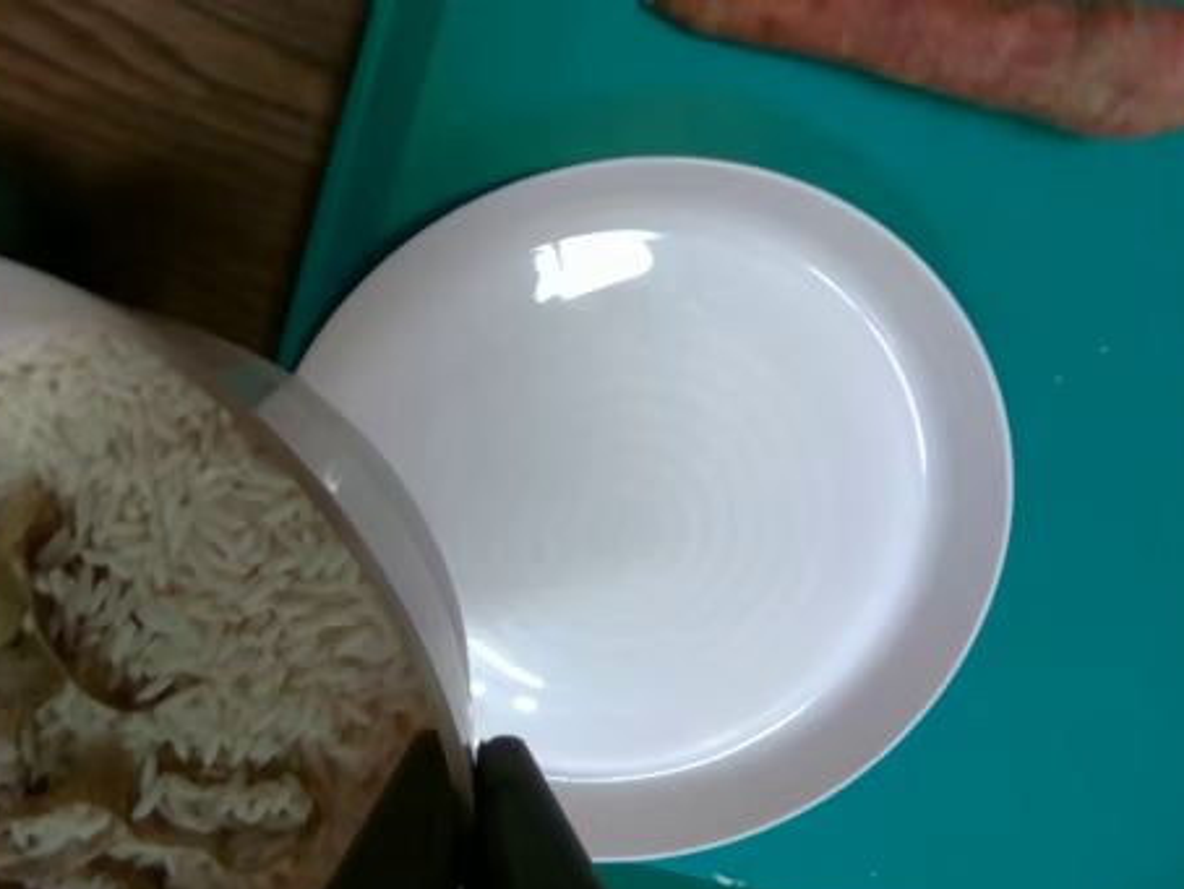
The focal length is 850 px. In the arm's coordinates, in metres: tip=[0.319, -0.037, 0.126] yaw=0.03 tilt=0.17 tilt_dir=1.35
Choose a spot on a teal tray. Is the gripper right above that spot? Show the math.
Teal tray: pixel (1078, 809)
Where the gripper would land: (445, 463)
Offset right in the image ≈ 0.200 m
Offset up in the image ≈ -0.115 m
Image right, in the arm's axes = (cos(yaw), sin(yaw)) = (cos(0.03), sin(0.03)) = (1.000, 0.030)
Image up, in the arm's axes = (-sin(yaw), cos(yaw)) = (-0.030, 1.000)
Move = offset right × image right + offset up × image up = 0.200 × (1.000, 0.030) + (-0.115) × (-0.030, 1.000) = (0.203, -0.109) m
Target = tip + move = (0.319, -0.037) + (0.203, -0.109) = (0.522, -0.146) m
Length of the move = √(0.203² + (-0.109)²) = 0.230 m
Lined up (within 0.02 m)? 0.230 ≥ 0.02, so no
